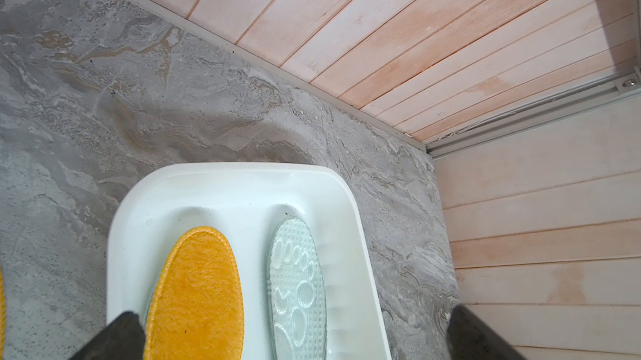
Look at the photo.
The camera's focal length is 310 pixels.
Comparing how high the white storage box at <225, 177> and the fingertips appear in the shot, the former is higher.
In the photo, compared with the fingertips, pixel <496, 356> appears lower.
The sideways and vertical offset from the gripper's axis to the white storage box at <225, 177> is 58 millimeters left and 45 millimeters down.
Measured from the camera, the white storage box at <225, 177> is 252 millimeters away.
